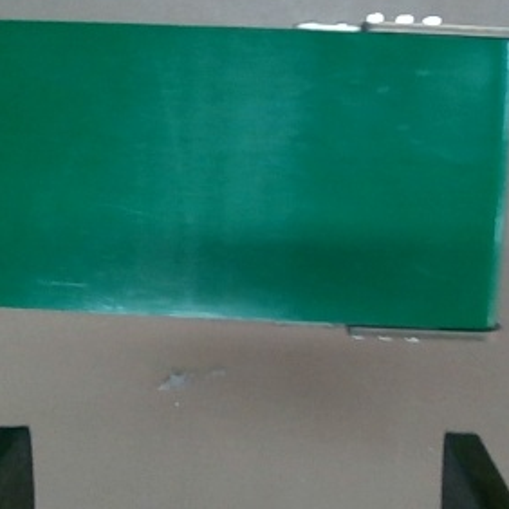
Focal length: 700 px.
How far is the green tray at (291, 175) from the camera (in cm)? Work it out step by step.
True size ≈ 14.6 cm
Edge pixels: (105, 310), (113, 23)
Size in the image = √((113 − 105)² + (310 − 23)²) = 287 px
Distance = focal length × true size / size in the image = 700 × 14.6 / 287 = 35.6 cm
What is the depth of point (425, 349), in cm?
43.7
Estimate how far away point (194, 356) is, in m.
0.441
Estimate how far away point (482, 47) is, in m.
0.342
